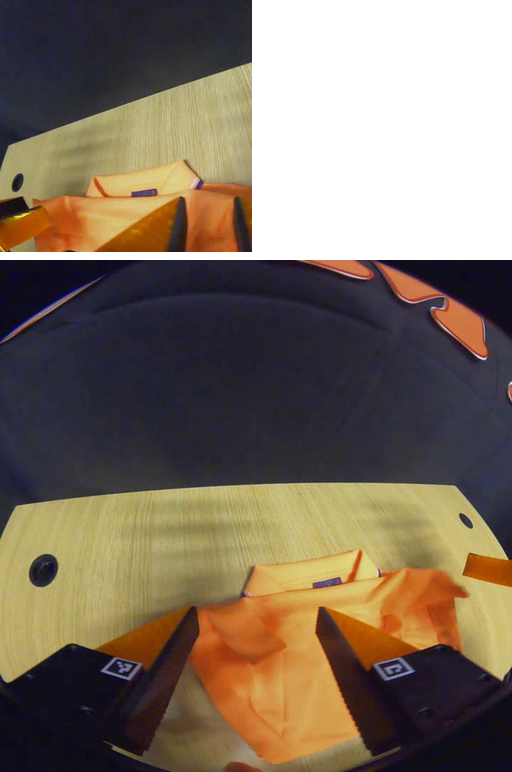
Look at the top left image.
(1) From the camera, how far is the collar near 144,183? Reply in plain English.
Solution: The collar near 144,183 sits 277 millimeters from the camera.
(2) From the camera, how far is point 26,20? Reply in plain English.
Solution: Point 26,20 sits 272 millimeters from the camera.
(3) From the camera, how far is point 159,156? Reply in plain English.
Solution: Point 159,156 sits 300 millimeters from the camera.
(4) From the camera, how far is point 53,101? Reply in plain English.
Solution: Point 53,101 sits 427 millimeters from the camera.
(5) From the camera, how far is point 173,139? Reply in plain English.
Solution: Point 173,139 sits 304 millimeters from the camera.
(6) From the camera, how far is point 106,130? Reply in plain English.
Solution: Point 106,130 sits 398 millimeters from the camera.
